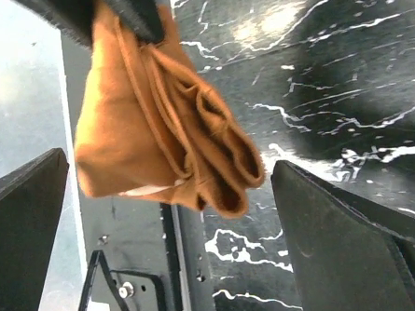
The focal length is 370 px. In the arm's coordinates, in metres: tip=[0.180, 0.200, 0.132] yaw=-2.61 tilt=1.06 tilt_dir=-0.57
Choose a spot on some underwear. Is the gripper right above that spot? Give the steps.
Underwear: pixel (139, 132)
Going straight down, the gripper lands at: (166, 168)
Error right in the image ≈ -0.003 m
Error up in the image ≈ 0.015 m
Image right, in the arm's axes = (cos(yaw), sin(yaw)) = (cos(-2.61), sin(-2.61)) = (-0.862, -0.507)
Image up, in the arm's axes = (-sin(yaw), cos(yaw)) = (0.507, -0.862)
Move = error right × image right + error up × image up = -0.003 × (-0.862, -0.507) + 0.015 × (0.507, -0.862) = (0.010, -0.011) m
Target = tip + move = (0.180, 0.200) + (0.010, -0.011) = (0.190, 0.189) m
Distance to move = √(0.010² + (-0.011)²) = 0.015 m
Lined up (within 0.02 m)? 0.015 < 0.02, so yes
